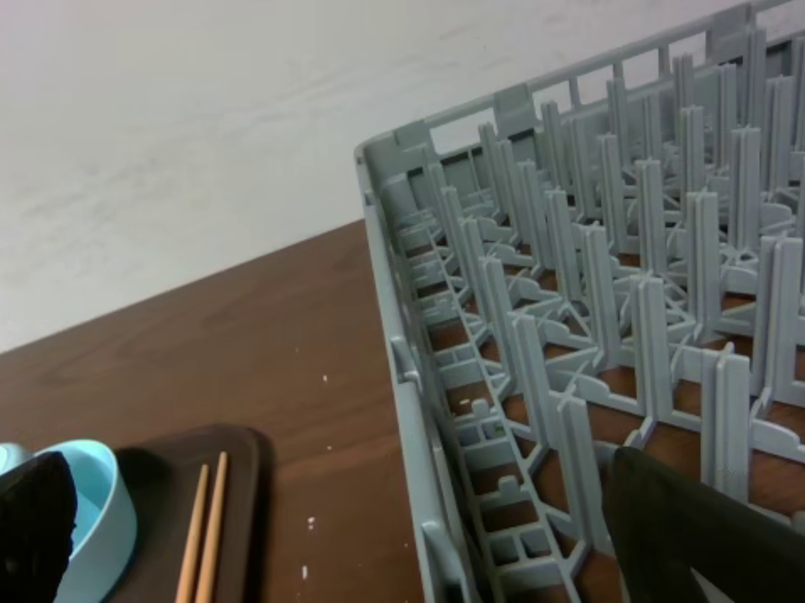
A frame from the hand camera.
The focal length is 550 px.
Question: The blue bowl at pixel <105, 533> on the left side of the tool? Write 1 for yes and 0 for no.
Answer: 1

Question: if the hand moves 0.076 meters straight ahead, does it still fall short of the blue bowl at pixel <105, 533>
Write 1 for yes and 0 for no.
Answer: 1

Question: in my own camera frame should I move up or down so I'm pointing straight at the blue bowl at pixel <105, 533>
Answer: Down

